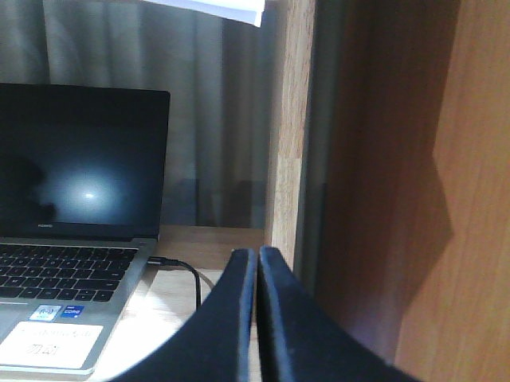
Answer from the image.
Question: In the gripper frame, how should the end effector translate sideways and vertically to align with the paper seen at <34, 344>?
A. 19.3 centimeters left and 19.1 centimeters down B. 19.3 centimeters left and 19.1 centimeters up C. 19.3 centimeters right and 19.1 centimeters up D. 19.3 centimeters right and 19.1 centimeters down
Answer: A

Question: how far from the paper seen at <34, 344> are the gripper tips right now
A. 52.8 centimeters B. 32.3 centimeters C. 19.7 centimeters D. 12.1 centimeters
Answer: B

